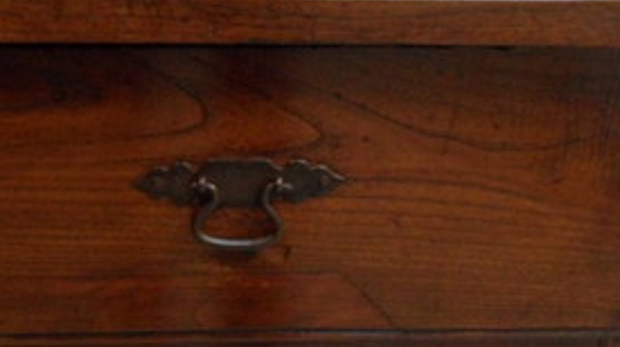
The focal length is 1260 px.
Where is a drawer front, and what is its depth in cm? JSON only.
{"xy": [118, 257], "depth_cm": 72.2}
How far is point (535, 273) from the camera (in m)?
0.726
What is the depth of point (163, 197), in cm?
70.5
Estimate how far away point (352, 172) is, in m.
0.699
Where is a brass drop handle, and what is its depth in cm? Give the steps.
Pixel: (240, 192)
Opposite edges: (138, 188), (343, 181)
Apparent span = sqrt((343 - 138)**2 + (188 - 181)**2) = 205 px
True span ~ 11.4 cm
Distance from the camera = focal length * true span / apparent span = 1260 * 11.4 / 205 = 70.1 cm
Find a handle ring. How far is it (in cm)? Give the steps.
Pixel: (215, 206)
Opposite edges: (195, 212), (285, 221)
Apparent span = sqrt((285 - 195)**2 + (221 - 212)**2) = 90 px
True span ~ 5.0 cm
Distance from the camera = focal length * true span / apparent span = 1260 * 5.0 / 90 = 70.0 cm
